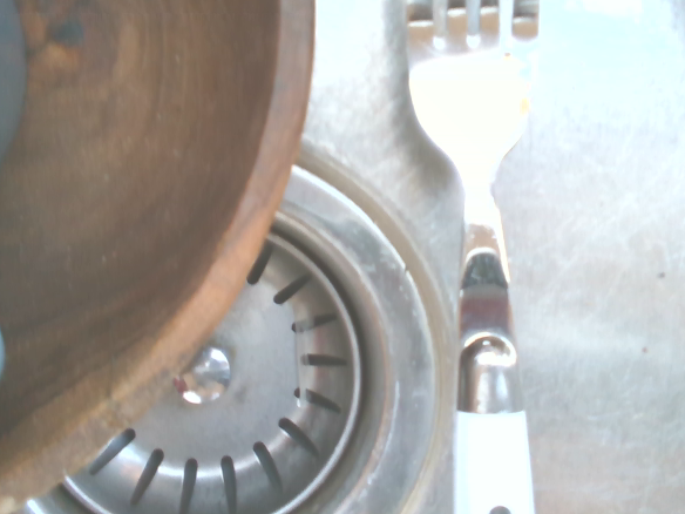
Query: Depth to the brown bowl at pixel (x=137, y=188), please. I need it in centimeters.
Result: 14 centimeters from the camera.
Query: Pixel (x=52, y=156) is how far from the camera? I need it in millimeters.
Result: I'd estimate 142 millimeters.
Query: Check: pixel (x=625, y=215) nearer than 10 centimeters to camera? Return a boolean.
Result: false
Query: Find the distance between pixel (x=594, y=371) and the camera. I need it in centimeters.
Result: The depth is 17 centimeters.
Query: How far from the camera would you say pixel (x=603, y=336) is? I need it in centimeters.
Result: It's about 17 centimeters away.
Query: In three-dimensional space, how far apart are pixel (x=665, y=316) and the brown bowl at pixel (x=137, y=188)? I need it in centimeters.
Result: Roughly 12 centimeters in a straight line.
